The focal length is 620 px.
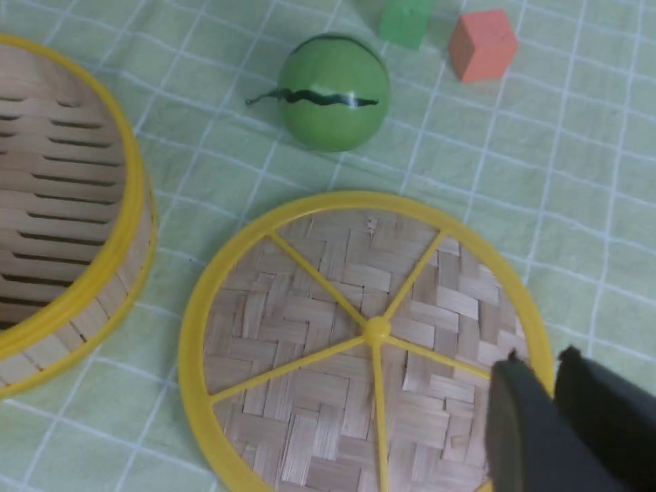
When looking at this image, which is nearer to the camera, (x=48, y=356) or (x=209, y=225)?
(x=48, y=356)

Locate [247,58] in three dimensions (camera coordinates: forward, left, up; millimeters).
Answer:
(481, 62, 145)

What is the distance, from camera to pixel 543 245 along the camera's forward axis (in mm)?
431

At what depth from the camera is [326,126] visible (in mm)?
402

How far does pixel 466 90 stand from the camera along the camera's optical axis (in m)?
0.485

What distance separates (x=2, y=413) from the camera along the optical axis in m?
0.348

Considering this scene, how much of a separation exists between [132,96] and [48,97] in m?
0.061

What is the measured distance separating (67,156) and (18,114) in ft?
0.159

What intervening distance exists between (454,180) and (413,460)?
202 millimetres

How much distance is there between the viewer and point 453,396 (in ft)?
1.150

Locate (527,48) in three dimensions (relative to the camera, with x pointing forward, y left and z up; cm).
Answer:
(50.9, -15.9, 15.8)

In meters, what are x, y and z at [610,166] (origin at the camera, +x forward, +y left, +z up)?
(0.465, -0.205, 0.058)

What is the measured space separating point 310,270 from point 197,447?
0.121m

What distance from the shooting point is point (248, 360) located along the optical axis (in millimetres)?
351

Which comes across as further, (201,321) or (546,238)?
(546,238)

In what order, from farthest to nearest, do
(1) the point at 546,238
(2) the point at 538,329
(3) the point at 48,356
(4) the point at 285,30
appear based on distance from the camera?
(4) the point at 285,30
(1) the point at 546,238
(2) the point at 538,329
(3) the point at 48,356

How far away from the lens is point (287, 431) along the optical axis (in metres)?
0.337

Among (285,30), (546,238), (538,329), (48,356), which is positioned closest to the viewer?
(48,356)

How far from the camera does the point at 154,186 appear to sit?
0.426 meters

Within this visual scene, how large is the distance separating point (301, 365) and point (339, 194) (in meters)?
0.125

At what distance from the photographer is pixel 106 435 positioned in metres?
0.349

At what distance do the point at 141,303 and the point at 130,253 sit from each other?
0.162 ft

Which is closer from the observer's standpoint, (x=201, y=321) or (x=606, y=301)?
(x=201, y=321)
